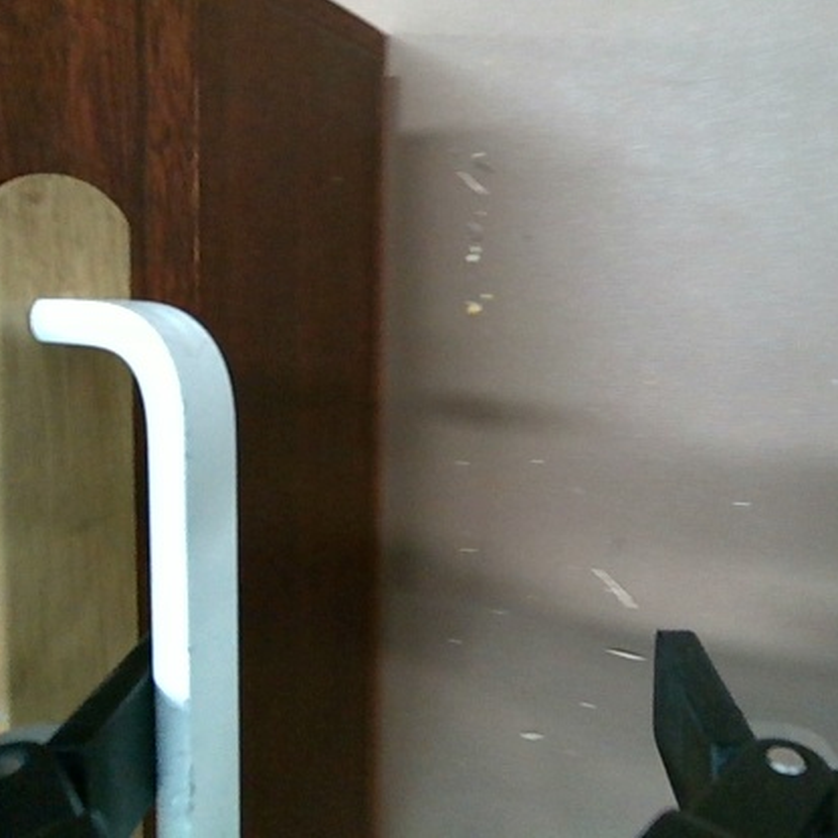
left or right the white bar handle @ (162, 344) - left
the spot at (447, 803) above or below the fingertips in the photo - below
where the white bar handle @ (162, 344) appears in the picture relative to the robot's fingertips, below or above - above
